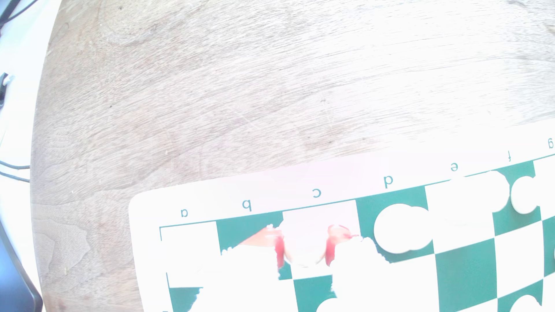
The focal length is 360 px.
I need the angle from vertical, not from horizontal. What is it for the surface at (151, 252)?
89 degrees.
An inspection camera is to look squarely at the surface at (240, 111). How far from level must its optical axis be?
90 degrees.
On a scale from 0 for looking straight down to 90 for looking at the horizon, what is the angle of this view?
17 degrees.
